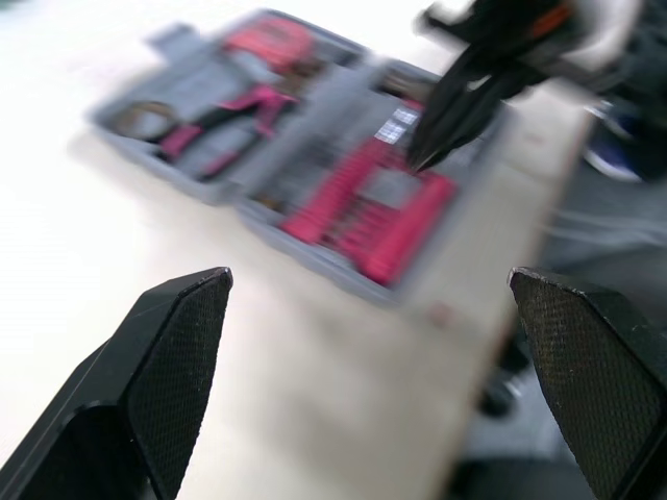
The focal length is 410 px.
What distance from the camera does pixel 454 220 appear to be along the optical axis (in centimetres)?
26.6

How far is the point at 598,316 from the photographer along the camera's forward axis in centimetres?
7.0

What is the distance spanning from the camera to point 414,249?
0.777 feet

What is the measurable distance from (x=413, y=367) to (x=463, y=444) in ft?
0.14

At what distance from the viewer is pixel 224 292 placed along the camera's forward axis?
3.96 inches

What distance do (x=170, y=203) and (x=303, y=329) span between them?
11.9cm

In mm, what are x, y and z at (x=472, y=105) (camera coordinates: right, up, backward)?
(73, 80, -223)

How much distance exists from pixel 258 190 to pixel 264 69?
0.13 meters

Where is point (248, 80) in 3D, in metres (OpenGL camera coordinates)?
(-0.071, 0.133, -0.318)

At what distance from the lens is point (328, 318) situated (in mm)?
222

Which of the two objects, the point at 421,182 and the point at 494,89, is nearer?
the point at 494,89

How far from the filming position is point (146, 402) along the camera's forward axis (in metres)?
0.06

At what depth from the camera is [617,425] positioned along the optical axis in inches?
2.56

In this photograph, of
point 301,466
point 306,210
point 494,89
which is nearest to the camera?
point 301,466

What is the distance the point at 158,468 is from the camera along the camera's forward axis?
0.06 m

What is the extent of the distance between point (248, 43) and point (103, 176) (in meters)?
0.16

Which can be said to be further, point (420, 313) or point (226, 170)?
point (226, 170)

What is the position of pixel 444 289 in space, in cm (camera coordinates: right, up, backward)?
(6.2, -2.2, -23.8)

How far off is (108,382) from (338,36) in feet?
1.17

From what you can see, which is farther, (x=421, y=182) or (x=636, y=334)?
(x=421, y=182)

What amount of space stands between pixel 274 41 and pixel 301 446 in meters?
0.31

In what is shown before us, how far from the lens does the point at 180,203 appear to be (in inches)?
10.07

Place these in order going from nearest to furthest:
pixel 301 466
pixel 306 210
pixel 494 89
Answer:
pixel 301 466 → pixel 494 89 → pixel 306 210
